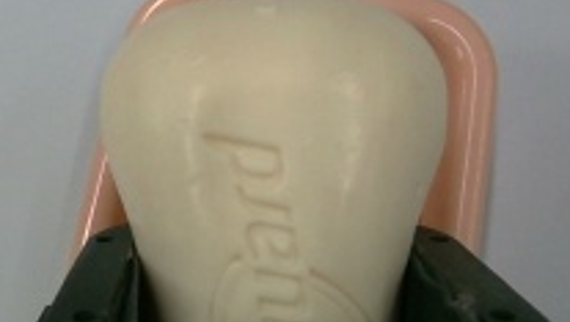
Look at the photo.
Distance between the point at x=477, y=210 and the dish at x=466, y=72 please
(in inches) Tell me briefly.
The distance of the point at x=477, y=210 from the dish at x=466, y=72 is about 1.2 inches.
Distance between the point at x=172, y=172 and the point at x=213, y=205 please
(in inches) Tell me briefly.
The distance of the point at x=172, y=172 from the point at x=213, y=205 is about 0.3 inches.
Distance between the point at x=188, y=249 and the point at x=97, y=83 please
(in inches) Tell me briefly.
The distance of the point at x=188, y=249 from the point at x=97, y=83 is about 4.6 inches.
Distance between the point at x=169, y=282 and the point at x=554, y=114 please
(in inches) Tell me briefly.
The distance of the point at x=169, y=282 from the point at x=554, y=114 is about 5.0 inches.
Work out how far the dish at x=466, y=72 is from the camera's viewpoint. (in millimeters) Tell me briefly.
Along the camera's viewing axis, the dish at x=466, y=72 is 136 millimeters out.
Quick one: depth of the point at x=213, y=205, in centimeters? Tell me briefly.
The point at x=213, y=205 lies at roughly 7.3 centimeters from the camera.
